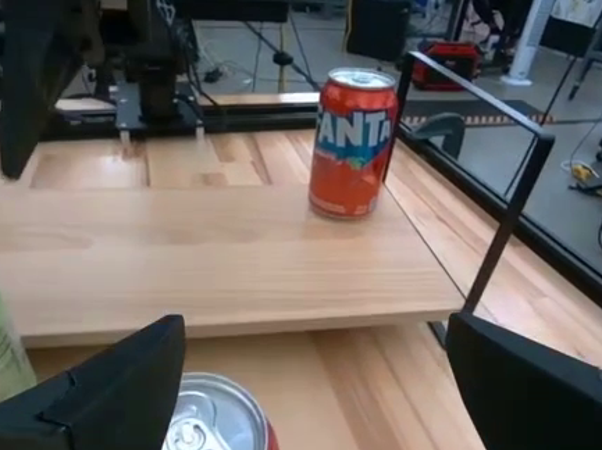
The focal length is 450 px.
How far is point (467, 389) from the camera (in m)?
0.096
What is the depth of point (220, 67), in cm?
346.1
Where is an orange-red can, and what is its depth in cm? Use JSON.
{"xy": [358, 97], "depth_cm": 35.3}
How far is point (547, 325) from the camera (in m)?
0.389
